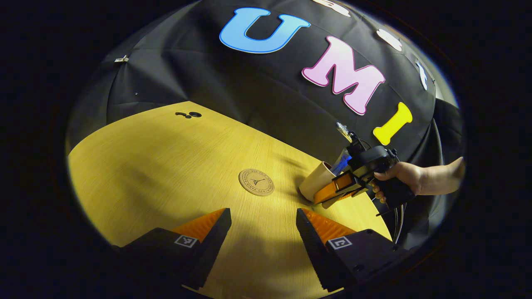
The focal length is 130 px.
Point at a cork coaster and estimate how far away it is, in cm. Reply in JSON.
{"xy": [255, 181], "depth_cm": 31.4}
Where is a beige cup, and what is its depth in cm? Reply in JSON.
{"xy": [318, 179], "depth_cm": 30.5}
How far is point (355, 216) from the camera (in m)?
0.339
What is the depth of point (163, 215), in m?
0.135
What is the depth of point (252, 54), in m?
0.387
